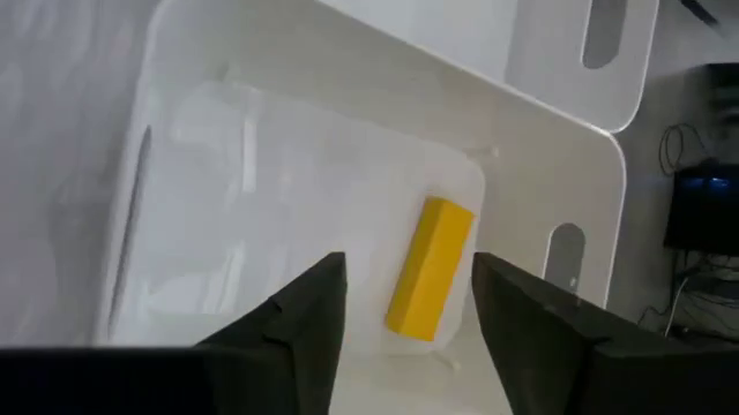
From the tips of the fingers, how far is it to the yellow block at pixel [430, 268]?
Roughly 9.7 cm.

From the tips of the fingers, how far is it to the white bin at pixel [554, 127]?
Roughly 10.0 cm.

